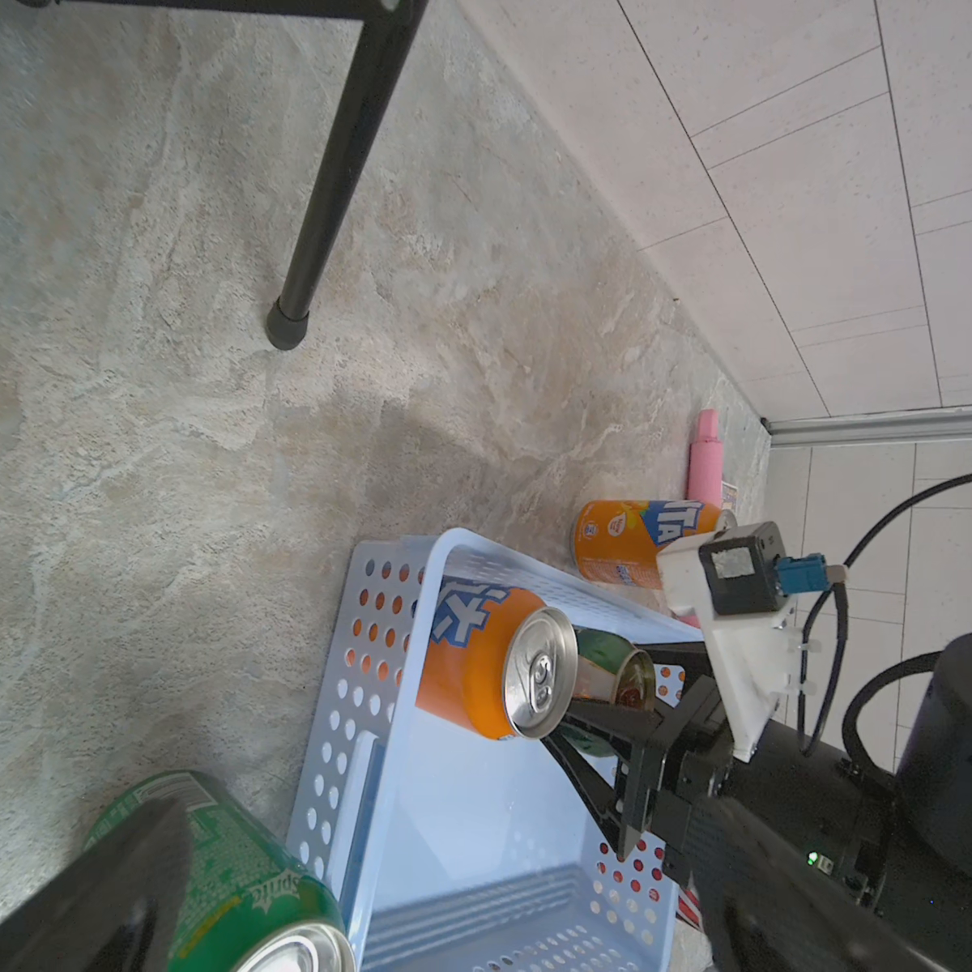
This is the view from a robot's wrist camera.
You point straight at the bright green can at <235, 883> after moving 6.4 cm left and 8.3 cm down.
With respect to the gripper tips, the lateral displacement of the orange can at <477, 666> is 1.4 cm right.
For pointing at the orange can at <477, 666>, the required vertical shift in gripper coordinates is down.
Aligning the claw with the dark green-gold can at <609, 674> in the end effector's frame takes 8.9 cm right and 11.6 cm down.
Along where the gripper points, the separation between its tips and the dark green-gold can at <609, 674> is 15.9 cm.
